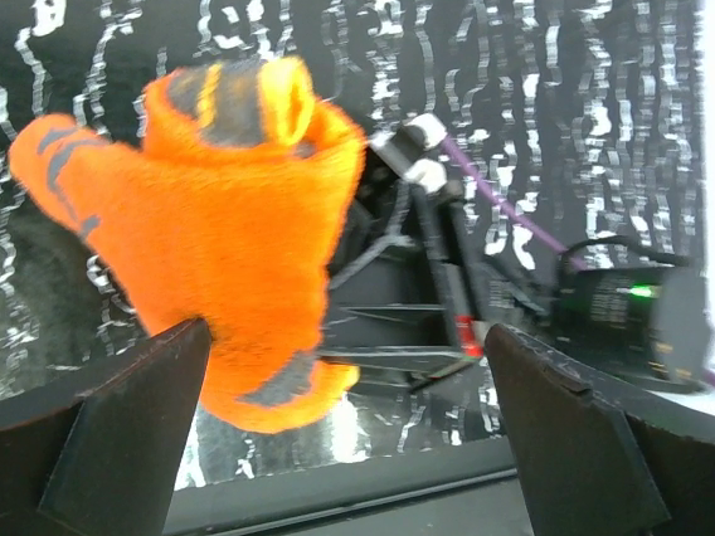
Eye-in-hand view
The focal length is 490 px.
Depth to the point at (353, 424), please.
The depth is 0.384 m.

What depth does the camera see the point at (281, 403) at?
Roughly 0.181 m.

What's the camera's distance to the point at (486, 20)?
Looks like 0.482 m.

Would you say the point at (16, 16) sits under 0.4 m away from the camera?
yes

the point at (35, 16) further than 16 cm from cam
yes

